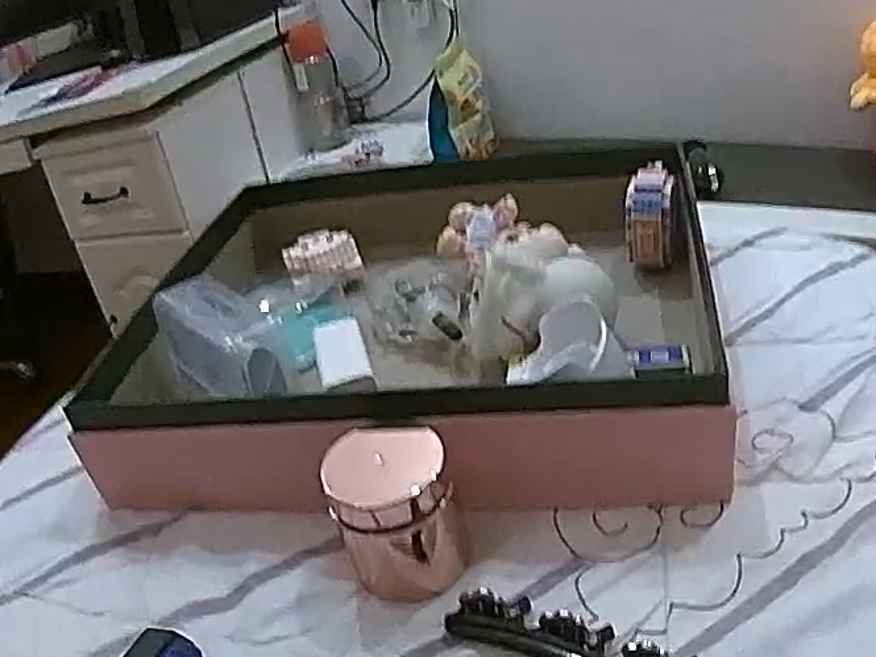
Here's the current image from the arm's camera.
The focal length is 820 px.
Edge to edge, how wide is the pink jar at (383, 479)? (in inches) Maybe 1.6 inches.
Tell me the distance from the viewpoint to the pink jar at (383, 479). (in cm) About 26.8 centimeters.
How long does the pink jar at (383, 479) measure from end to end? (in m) That's around 0.063 meters.
